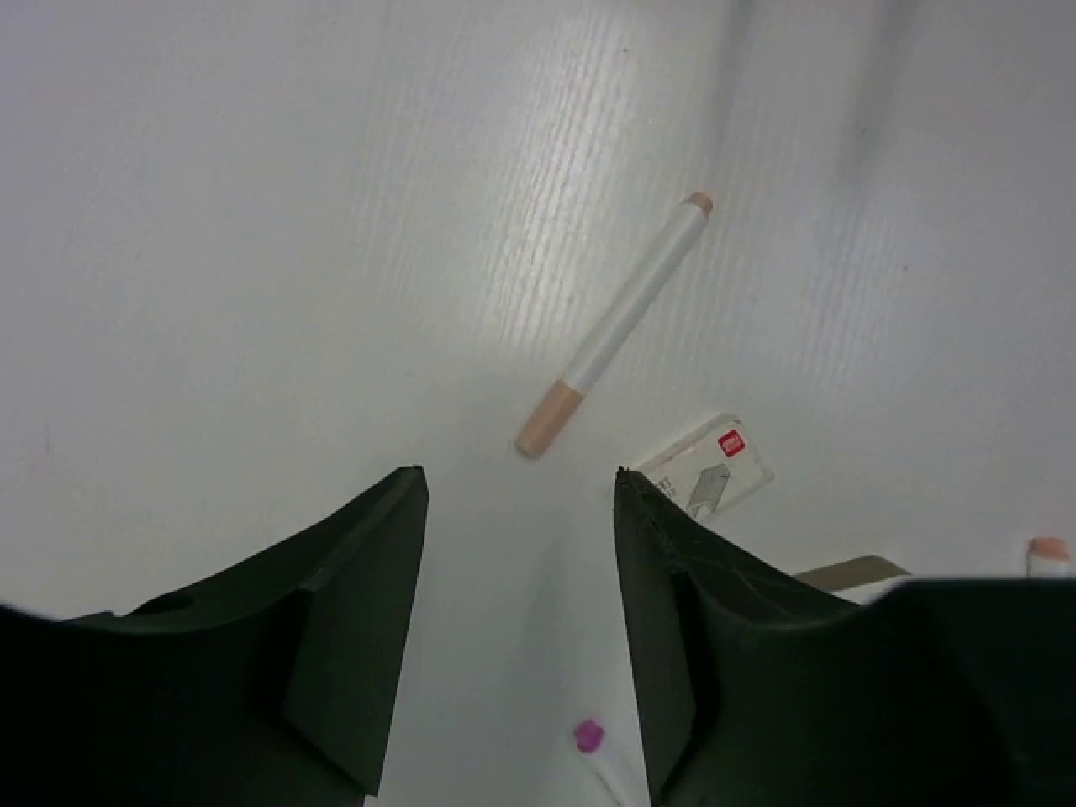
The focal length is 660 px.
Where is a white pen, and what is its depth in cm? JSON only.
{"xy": [678, 236], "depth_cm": 26.1}
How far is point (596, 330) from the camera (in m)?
0.263
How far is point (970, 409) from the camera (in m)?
0.273
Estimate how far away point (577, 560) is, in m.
0.269
